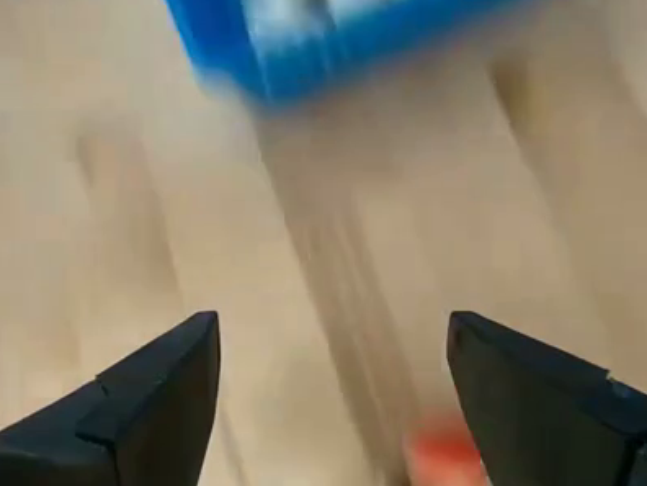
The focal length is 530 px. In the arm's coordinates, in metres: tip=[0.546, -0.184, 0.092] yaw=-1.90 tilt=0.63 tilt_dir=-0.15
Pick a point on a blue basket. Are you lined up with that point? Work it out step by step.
Blue basket: at (290, 74)
Where the gripper would land if it went straight down: (348, 368)
Gap right in the picture: about -0.017 m
Gap up in the picture: about 0.101 m
Picture right, in the arm's axes = (cos(yaw), sin(yaw)) = (cos(-1.90), sin(-1.90)) = (-0.323, -0.946)
Picture up, in the arm's axes = (-sin(yaw), cos(yaw)) = (0.946, -0.323)
Move = gap right * picture right + gap up * picture up = -0.017 * (-0.323, -0.946) + 0.101 * (0.946, -0.323) = (0.101, -0.017) m
Target = tip + move = (0.546, -0.184) + (0.101, -0.017) = (0.647, -0.201) m
Length of the move = sqrt(0.101^2 + (-0.017)^2) = 0.102 m
Lined up (within 0.02 m)? 0.102 >= 0.02, so no
